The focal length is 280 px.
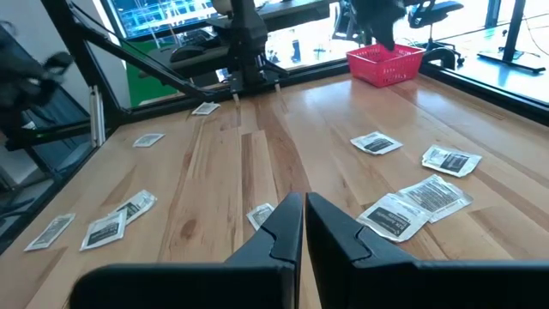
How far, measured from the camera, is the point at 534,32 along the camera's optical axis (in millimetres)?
2897

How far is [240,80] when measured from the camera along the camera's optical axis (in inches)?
28.16

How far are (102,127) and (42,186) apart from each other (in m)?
2.460

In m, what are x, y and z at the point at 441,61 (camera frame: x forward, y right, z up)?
(0.601, 0.350, 0.204)

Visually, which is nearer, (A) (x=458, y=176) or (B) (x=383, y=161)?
(A) (x=458, y=176)

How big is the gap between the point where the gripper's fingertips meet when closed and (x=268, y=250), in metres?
0.049

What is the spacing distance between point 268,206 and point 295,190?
0.135 ft

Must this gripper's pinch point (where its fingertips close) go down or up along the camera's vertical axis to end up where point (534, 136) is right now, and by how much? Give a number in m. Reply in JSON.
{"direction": "up", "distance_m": 0.042}

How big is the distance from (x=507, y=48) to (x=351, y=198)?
3.539 m

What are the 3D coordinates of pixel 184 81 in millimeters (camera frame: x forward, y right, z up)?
(690, -240, 184)

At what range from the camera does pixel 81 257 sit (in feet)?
1.038

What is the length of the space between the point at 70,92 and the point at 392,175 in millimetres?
3212

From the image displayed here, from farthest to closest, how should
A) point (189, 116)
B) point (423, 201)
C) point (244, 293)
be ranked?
point (189, 116), point (423, 201), point (244, 293)

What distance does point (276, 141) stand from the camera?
0.470 meters

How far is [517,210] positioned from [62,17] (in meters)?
0.807

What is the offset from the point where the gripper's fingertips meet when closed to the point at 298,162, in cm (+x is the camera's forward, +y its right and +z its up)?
(29.1, 1.6, 0.8)

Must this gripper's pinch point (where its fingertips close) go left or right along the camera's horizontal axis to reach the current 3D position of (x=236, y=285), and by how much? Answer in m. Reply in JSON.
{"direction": "left", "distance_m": 0.016}

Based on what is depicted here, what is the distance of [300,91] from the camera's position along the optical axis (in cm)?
65.8

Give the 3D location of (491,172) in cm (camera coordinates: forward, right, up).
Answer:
(30.8, 23.6, -1.9)

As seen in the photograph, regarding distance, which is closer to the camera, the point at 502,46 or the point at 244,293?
the point at 244,293

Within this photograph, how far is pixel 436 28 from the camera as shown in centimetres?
337.0

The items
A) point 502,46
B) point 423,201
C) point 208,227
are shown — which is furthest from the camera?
point 502,46

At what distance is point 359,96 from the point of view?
0.564 m

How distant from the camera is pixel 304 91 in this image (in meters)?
0.652

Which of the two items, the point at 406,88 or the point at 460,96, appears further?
the point at 406,88

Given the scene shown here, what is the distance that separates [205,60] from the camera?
883 millimetres

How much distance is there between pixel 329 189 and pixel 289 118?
236 mm
